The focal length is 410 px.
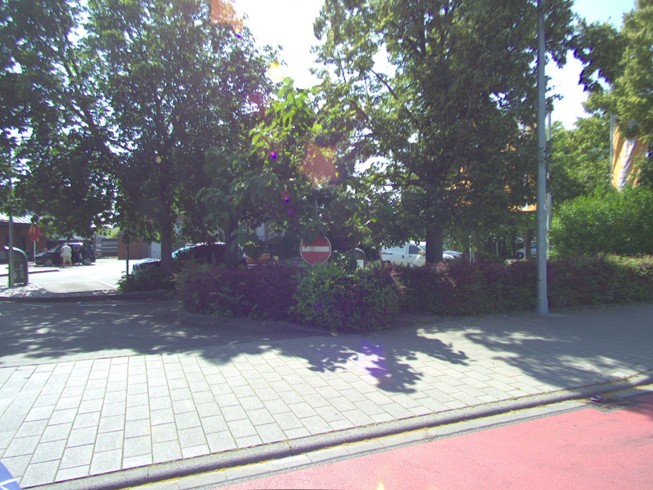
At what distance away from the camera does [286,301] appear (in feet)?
22.4

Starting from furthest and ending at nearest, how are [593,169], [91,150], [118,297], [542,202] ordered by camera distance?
[593,169], [118,297], [91,150], [542,202]

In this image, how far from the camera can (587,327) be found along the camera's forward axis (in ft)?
23.1

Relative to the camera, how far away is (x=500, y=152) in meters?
8.64

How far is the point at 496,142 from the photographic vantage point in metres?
8.55

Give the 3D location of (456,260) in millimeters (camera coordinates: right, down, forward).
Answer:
(2353, 270, 7603)

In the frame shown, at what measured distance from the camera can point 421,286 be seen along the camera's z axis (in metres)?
7.81

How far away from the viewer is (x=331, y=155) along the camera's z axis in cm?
1005

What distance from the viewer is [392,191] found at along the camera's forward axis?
1093 centimetres

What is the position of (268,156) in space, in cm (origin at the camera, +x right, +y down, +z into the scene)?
(-112, -165, 773)

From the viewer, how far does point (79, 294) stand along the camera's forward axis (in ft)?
41.1

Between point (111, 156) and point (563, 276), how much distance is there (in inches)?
519

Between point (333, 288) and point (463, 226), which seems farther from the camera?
point (463, 226)

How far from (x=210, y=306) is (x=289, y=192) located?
8.51 ft

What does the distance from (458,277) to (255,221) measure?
7312 millimetres

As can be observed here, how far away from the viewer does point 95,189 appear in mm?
13898

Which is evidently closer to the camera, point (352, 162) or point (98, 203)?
point (352, 162)

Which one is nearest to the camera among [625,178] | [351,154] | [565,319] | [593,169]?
[565,319]

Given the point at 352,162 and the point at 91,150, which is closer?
the point at 352,162

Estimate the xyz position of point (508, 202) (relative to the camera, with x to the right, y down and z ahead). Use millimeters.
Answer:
(3817, -876, 8902)

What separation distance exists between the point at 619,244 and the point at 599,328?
7.24 m

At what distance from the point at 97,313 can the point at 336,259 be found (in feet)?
18.5

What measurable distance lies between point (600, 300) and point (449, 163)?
430cm
